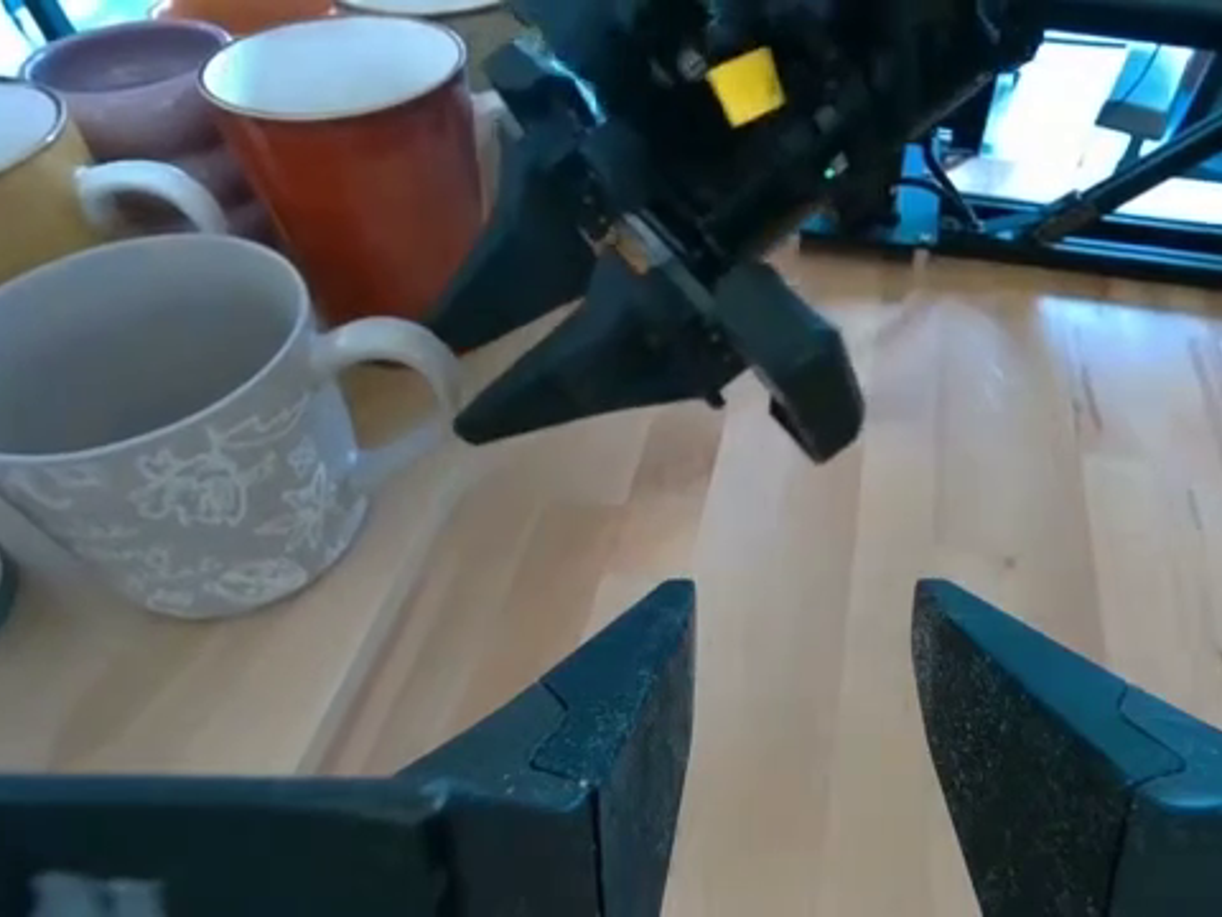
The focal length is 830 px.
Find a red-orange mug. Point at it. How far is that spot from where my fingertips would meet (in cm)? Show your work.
Where the fingertips would meet: at (800, 612), depth ≈ 11.0 cm
Red-orange mug: at (362, 141), depth ≈ 27.5 cm
Ahead = object depth - fingertip depth = 27.5 - 11.0 = 16.5 cm
Right of the fingertips ≈ -13.2 cm
Down from the fingertips ≈ -12.9 cm
Total distance = √(ahead² + right² + down²) = √(16.5² + (-13.2)² + (-12.9)²) = 24.8 cm
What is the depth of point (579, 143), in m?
0.26
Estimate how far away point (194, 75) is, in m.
0.32
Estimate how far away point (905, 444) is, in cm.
55.3
